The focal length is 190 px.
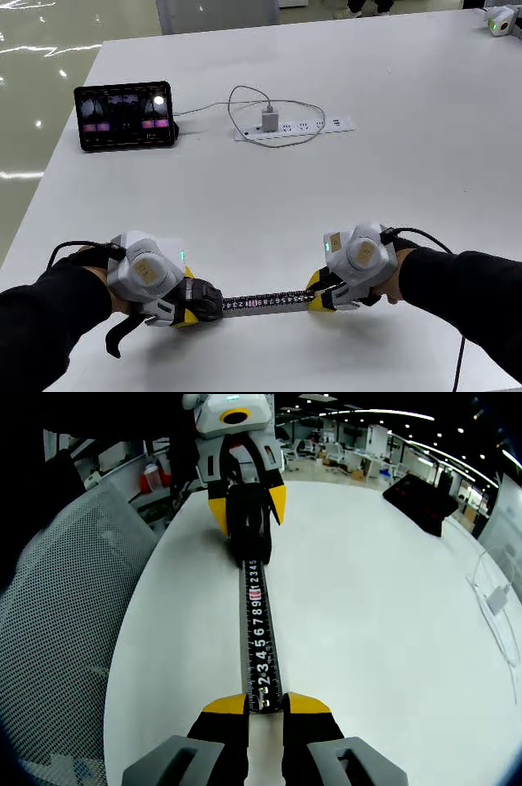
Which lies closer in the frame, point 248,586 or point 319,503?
point 248,586

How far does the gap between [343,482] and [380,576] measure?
349.8cm

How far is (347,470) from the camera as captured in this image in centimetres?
320.8

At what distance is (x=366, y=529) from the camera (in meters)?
0.286

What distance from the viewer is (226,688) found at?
13.0 cm

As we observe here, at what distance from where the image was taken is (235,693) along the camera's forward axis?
127mm

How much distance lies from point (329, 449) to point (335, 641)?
466.8 centimetres

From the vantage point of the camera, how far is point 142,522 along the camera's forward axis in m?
0.283

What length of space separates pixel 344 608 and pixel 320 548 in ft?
0.335

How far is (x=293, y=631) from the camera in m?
0.162

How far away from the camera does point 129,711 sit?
109 mm

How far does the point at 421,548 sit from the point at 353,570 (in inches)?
8.22

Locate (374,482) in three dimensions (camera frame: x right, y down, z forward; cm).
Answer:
(237.0, -236.1, 298.2)

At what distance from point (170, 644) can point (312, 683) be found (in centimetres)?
13.0

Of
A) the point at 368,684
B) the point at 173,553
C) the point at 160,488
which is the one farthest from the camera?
the point at 160,488

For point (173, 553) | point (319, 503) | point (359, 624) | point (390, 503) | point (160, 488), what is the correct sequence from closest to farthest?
point (359, 624), point (173, 553), point (319, 503), point (390, 503), point (160, 488)

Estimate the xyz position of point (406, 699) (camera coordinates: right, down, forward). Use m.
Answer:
(0.126, 0.094, 0.105)

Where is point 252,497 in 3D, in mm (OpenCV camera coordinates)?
(-9, -98, 182)

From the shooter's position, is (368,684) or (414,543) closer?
(368,684)

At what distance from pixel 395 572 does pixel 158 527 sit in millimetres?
1517

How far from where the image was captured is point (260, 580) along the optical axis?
0.627 feet

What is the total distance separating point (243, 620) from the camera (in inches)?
6.44
